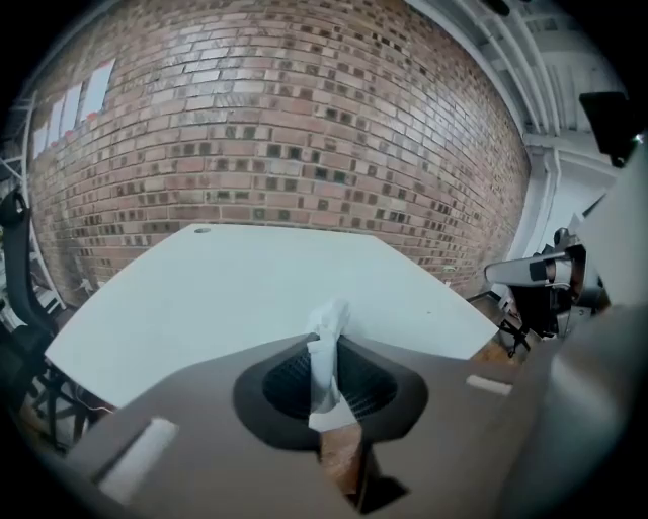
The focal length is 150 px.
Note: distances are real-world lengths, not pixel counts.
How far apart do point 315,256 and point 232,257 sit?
201 mm

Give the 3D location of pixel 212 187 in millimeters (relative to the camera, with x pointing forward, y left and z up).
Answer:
(464, 415, 270)

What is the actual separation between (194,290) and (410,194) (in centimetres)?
89.5

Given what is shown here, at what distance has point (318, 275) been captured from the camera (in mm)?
314

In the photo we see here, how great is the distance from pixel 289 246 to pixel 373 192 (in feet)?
1.522

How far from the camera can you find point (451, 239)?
3.002ft

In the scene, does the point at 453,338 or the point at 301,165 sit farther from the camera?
the point at 301,165

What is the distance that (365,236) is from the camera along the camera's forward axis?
662mm

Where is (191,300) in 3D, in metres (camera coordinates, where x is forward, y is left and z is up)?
(0.185, 0.200, -0.063)

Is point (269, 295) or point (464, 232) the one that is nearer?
point (269, 295)

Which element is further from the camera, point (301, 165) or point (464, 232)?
point (464, 232)

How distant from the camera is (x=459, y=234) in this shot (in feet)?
3.022

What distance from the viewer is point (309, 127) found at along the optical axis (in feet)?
1.501

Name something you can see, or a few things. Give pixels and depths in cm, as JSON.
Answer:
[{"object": "tabletop", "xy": [243, 295], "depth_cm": 22.2}, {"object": "white tissue", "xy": [327, 355], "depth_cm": 9.0}]

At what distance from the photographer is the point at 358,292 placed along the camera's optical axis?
0.281 m

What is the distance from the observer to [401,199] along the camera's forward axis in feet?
2.233

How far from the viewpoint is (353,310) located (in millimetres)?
235

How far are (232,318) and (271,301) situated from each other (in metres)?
0.064
